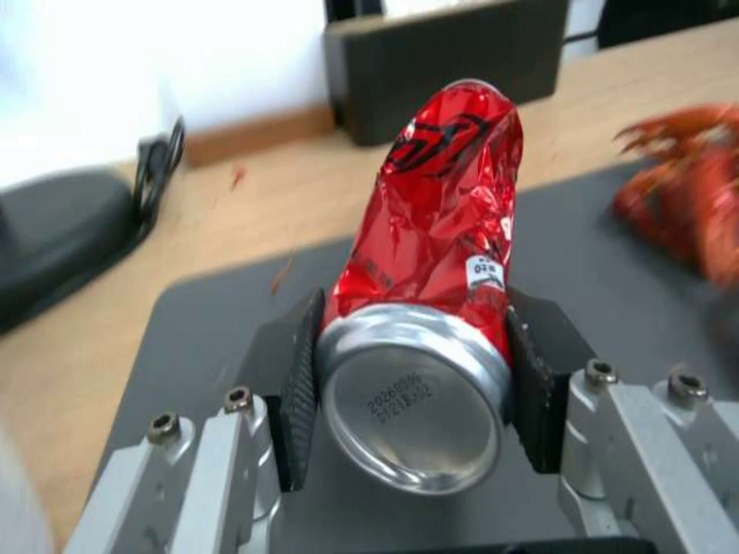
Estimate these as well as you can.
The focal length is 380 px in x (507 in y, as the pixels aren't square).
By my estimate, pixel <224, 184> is 34.3 centimetres from the camera.
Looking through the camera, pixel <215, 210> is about 30.9 centimetres away.
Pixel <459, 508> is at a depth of 12.8 centimetres.
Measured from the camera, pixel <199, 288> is 23.4 centimetres away.
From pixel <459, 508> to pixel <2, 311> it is 27.3 centimetres.
